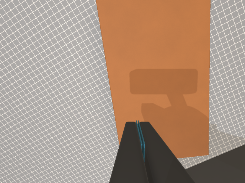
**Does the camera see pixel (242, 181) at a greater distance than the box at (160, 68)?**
Yes

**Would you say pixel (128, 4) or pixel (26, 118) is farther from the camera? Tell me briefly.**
Pixel (26, 118) is further.

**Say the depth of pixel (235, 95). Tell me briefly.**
9.1 inches or so.

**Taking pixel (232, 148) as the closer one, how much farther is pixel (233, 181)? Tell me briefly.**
I'd say 9.1 inches.

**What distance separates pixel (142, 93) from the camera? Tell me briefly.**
Around 7.8 inches.

